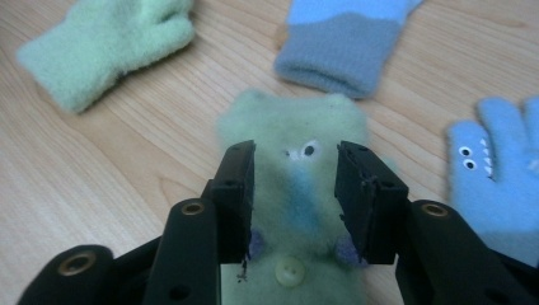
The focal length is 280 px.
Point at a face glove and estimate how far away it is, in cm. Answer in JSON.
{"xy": [343, 31], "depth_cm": 16.0}
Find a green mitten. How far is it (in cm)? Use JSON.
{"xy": [115, 34], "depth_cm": 15.6}
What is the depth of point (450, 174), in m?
0.130
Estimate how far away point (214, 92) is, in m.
0.161
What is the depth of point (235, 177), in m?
0.075
